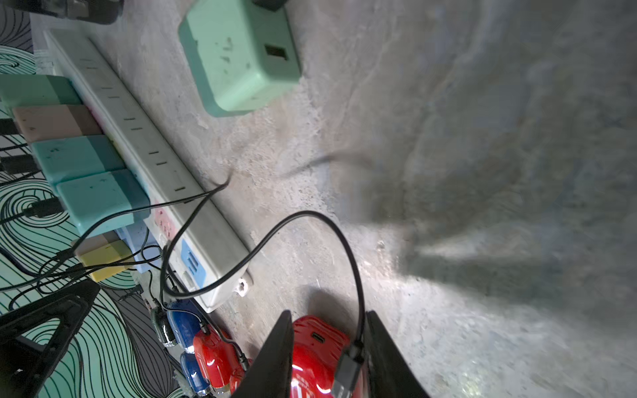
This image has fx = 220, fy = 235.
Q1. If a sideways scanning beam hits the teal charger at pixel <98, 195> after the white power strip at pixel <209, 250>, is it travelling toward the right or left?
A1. Left.

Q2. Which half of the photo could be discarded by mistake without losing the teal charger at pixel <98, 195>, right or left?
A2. Right.

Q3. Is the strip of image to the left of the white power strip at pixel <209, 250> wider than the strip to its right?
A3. No.

